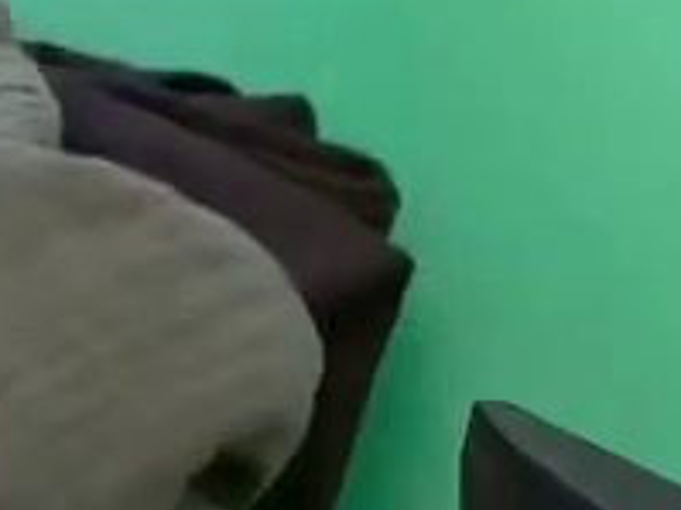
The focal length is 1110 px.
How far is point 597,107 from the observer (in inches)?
8.79

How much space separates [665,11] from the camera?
0.757 feet

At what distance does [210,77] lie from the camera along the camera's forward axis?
0.754ft

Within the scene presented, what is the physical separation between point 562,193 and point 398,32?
0.166 ft

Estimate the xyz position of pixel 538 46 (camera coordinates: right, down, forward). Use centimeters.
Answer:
(3.7, -4.1, 23.2)

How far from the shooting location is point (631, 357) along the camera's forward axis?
0.20 metres

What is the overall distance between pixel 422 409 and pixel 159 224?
81 mm

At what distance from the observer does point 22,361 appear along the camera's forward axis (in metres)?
0.13

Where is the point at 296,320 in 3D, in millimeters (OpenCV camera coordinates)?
(-6, 8, 136)

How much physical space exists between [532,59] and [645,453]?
0.08 meters

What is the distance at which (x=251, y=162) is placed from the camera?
188 mm

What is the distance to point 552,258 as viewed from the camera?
0.21m

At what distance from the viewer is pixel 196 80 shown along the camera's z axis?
0.23m

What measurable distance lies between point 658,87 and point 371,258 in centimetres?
8.3

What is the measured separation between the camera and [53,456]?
0.12m

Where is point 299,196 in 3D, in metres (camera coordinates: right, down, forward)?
(-0.007, -0.009, 0.177)

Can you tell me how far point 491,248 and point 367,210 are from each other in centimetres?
3.4

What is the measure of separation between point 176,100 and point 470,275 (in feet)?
0.20
